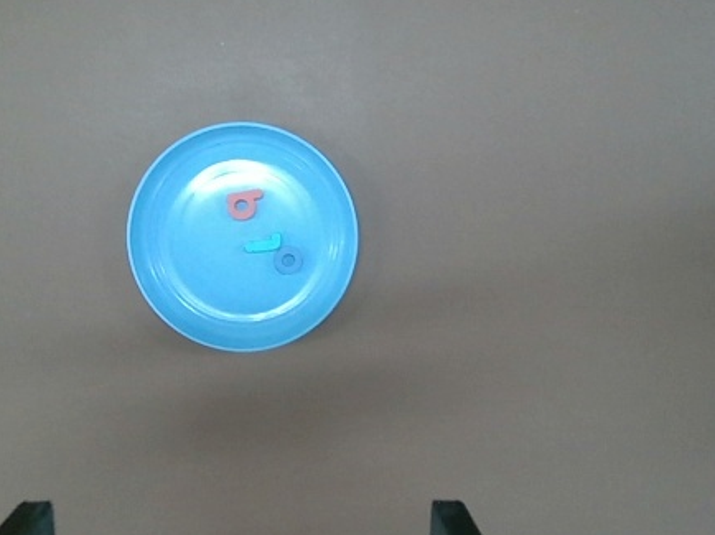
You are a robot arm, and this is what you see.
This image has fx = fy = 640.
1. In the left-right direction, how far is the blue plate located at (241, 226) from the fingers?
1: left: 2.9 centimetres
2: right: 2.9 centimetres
1
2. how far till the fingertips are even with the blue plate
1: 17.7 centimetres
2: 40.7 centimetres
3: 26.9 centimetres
2
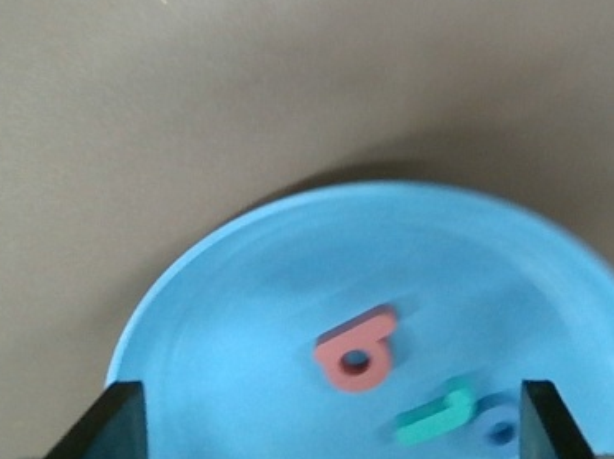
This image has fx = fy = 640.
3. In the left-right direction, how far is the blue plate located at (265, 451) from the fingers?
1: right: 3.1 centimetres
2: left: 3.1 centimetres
2
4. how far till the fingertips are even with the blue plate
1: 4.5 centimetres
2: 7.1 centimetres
2
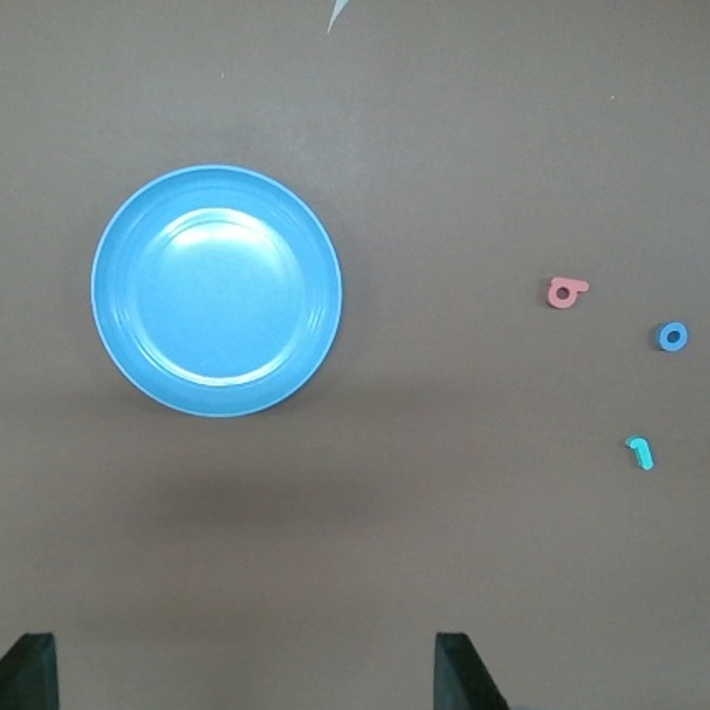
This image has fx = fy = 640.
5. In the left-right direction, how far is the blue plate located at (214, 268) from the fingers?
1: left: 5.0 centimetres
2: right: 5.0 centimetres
1
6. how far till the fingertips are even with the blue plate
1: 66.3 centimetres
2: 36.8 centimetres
2
